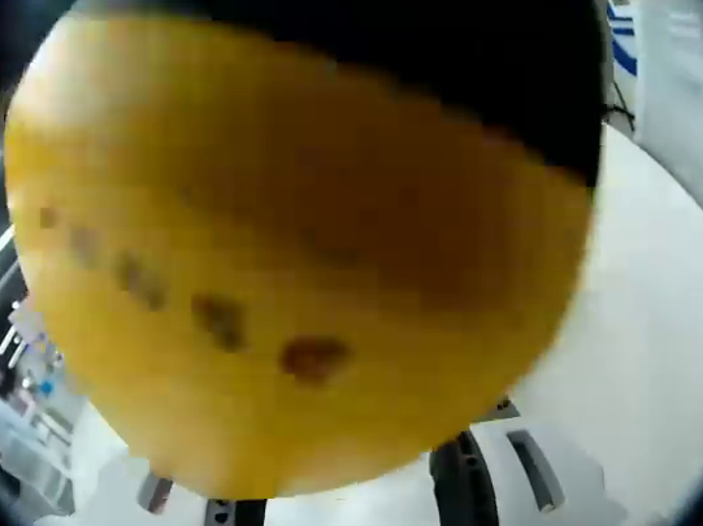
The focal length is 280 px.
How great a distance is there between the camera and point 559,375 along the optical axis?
4.07 inches

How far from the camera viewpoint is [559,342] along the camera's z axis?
0.384ft

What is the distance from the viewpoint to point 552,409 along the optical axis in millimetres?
93

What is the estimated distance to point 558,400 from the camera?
0.311 ft
